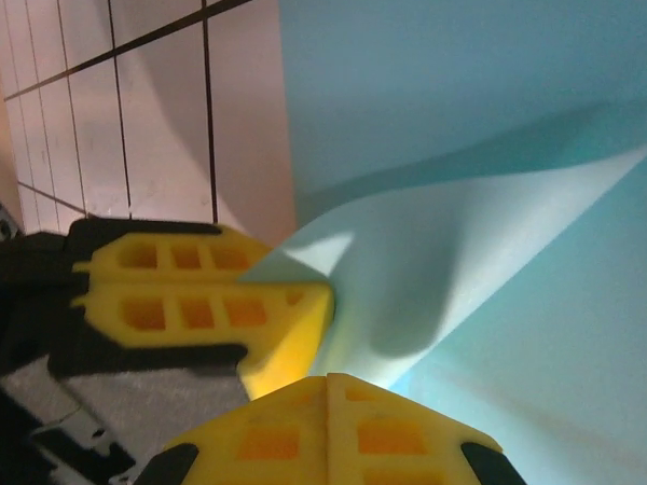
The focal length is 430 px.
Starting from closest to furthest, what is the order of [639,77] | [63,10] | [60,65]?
1. [639,77]
2. [63,10]
3. [60,65]

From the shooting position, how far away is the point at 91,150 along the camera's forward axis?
0.929 feet

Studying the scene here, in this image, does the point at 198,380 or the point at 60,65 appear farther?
the point at 60,65

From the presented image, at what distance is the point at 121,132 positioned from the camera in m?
0.236

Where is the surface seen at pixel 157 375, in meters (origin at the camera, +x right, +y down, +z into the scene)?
(-0.034, 0.027, 0.086)

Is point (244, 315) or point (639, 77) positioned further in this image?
point (244, 315)

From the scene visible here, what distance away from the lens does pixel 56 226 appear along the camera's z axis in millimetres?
405

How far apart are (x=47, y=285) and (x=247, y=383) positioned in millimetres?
52

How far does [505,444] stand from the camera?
9.5 cm

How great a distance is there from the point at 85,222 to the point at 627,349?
128 mm

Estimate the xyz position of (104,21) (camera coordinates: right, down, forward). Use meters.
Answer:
(-0.120, -0.121, 0.229)

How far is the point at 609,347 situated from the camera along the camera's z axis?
0.077 m

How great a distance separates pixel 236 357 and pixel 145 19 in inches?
6.81

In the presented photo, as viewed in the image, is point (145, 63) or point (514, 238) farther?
point (145, 63)

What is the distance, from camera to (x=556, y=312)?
0.082 meters

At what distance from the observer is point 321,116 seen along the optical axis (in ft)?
0.393

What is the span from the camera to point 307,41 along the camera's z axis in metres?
0.119

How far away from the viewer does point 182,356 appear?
90mm

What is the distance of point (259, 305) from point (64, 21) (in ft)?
0.946

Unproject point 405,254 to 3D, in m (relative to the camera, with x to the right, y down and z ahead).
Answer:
(0.020, 0.003, 0.104)

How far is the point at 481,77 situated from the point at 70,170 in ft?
1.114

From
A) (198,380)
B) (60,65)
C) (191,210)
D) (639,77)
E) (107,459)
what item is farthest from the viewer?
(60,65)

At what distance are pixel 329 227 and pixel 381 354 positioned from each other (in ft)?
0.121
